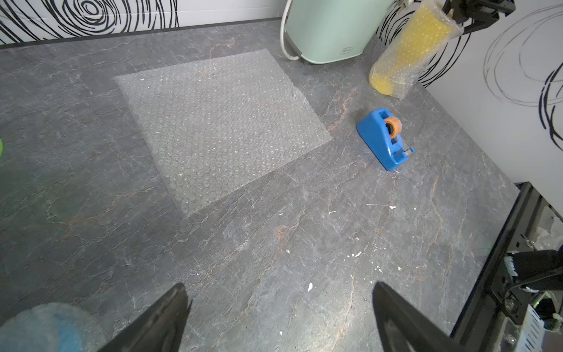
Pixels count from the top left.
For the fingers to line up with the bubble wrap sheet seen at (227, 121), the hand should shift 0.091 m to the left.
In the pointing direction, the distance still to close between the jaws and the bubble wrap sheet seen at (227, 121) is 0.289 m.
